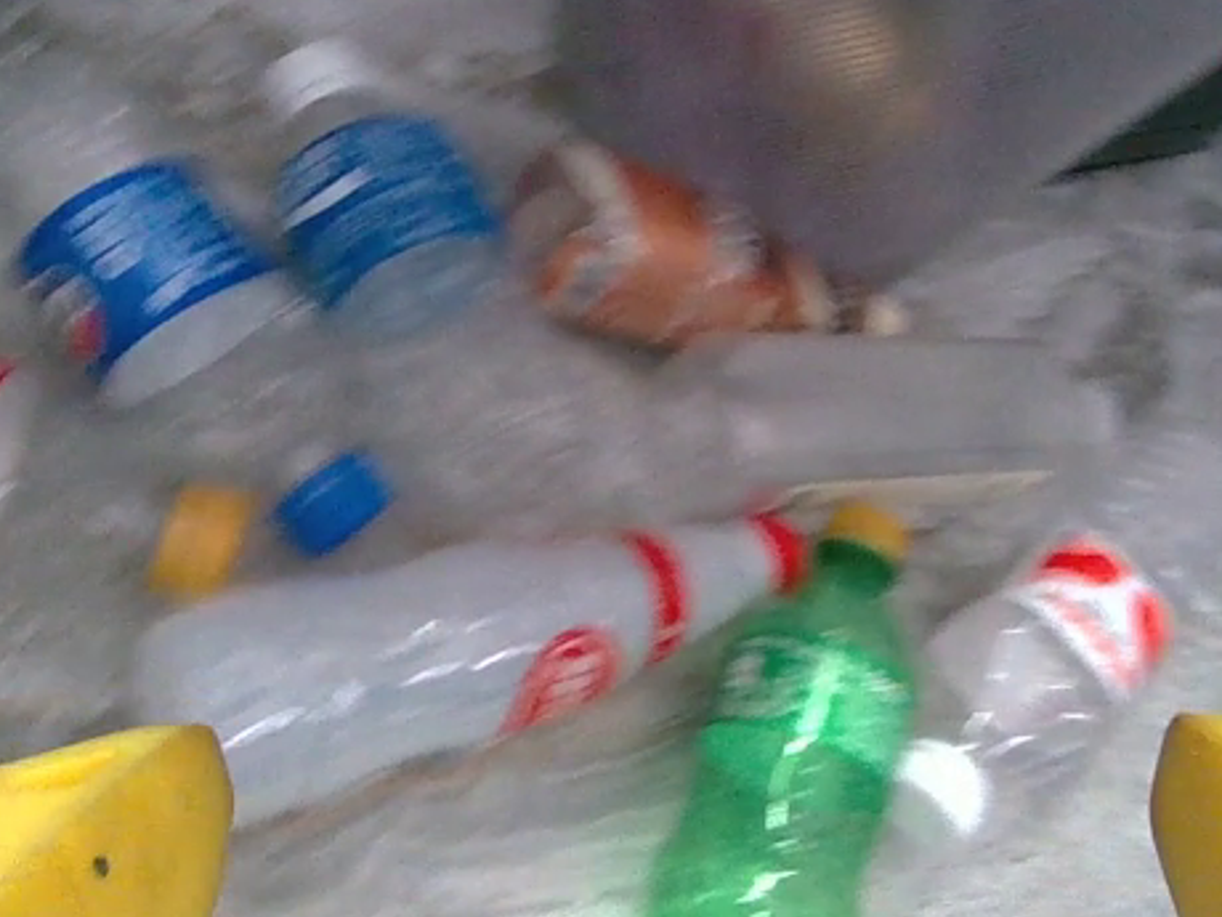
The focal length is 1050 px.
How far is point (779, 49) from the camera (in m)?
0.330
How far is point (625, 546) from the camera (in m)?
0.318
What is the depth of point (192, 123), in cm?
35.9
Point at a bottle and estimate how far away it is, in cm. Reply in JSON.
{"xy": [769, 851], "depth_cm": 28.4}
